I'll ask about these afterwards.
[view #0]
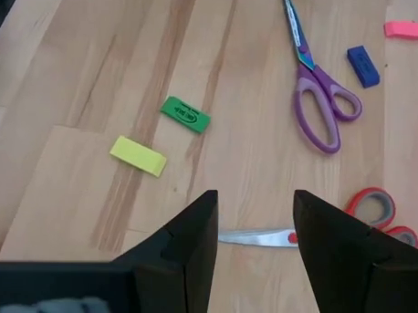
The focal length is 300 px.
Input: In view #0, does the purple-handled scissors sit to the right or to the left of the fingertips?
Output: Right.
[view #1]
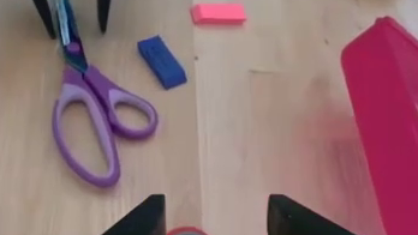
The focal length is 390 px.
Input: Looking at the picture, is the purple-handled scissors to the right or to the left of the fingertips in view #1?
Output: Left.
